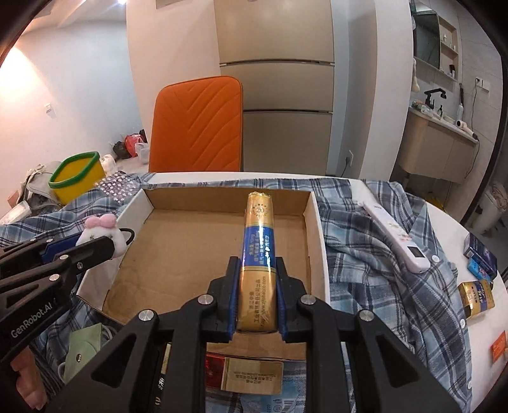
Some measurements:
Where the cardboard box at pixel [189, 230] currently is, that's where the gold-and-blue carton at pixel [258, 273] should go; what's the move in the camera's left/right, up/down and forward/back directions?
9 centimeters to the left, 1 centimeter up and 15 centimeters forward
Is the gold-and-blue carton at pixel [258, 273] narrow enough relative to a 4 centimeters gripper opening?
yes
